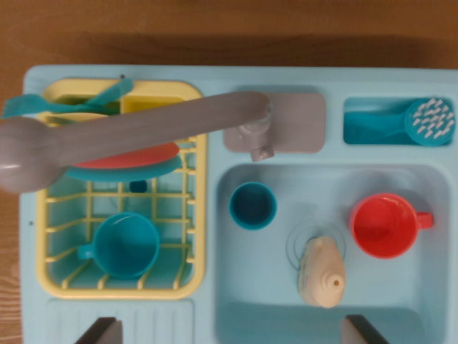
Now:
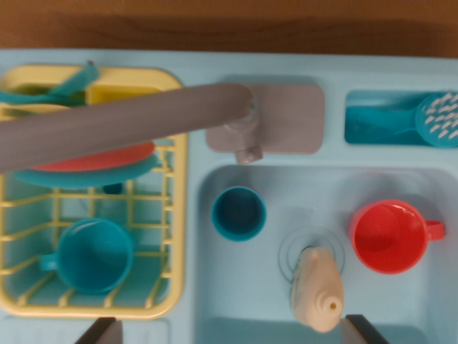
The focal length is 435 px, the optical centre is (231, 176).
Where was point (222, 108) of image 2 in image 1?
[247, 112]
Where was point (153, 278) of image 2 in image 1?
[177, 265]
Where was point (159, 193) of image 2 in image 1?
[180, 191]
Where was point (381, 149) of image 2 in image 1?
[376, 148]
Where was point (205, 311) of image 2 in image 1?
[222, 295]
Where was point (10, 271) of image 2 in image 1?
[53, 259]
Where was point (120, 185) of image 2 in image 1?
[145, 184]
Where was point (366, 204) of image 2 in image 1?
[363, 198]
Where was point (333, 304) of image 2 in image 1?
[336, 282]
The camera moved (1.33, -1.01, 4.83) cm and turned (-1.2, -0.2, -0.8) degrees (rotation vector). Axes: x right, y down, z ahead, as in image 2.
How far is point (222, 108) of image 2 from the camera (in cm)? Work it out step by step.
Match in image 1: (247, 112)
Lens distortion: small
With the camera's turn undone = (247, 112) rotated by (1.2, 0.2, 0.8) degrees = (250, 103)
Parallax in x = 250 − 222 = 28 px
Pixels from centre = 250 − 231 = 19 px
Depth = (focal length × move right − pixels from centre × move ahead) ÷ parallax = (435 × 1.33 − 19 × 4.83) ÷ 28 = (578.55 − 91.77) ÷ 28 = 486.78 ÷ 28 = 17.4 cm
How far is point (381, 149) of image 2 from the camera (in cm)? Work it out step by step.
Match in image 1: (376, 148)
Lens distortion: small
With the camera's turn undone = (376, 148) rotated by (1.2, 0.2, 0.8) degrees = (378, 141)
Parallax in y = 141 − 149 = -8 px, too small to triangulate
Depth by eye ≈ 32.4 cm
